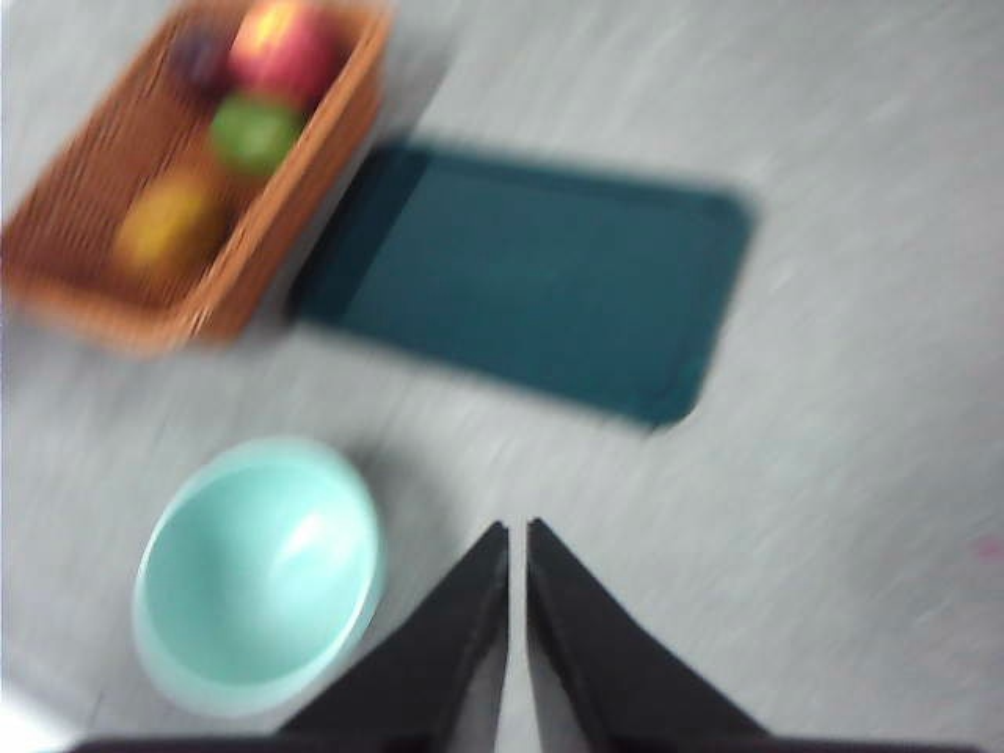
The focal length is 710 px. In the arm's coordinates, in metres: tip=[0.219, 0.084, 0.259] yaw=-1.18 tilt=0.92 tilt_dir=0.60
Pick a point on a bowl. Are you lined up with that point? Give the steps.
Bowl: pixel (259, 573)
Going straight down, the gripper lands at: (650, 692)
Error right in the picture ≈ -0.206 m
Error up in the picture ≈ 0.063 m
Picture right, in the arm's axes = (cos(yaw), sin(yaw)) = (cos(-1.18), sin(-1.18)) = (0.381, -0.925)
Picture up, in the arm's axes = (-sin(yaw), cos(yaw)) = (0.925, 0.381)
Move = error right × picture right + error up × picture up = -0.206 × (0.381, -0.925) + 0.063 × (0.925, 0.381) = (-0.020, 0.215) m
Goal = tip + move = (0.219, 0.084) + (-0.020, 0.215) = (0.199, 0.299) m
Length of the move = √((-0.020)² + 0.215²) = 0.216 m
Lined up (within 0.02 m)? 0.216 ≥ 0.02, so no
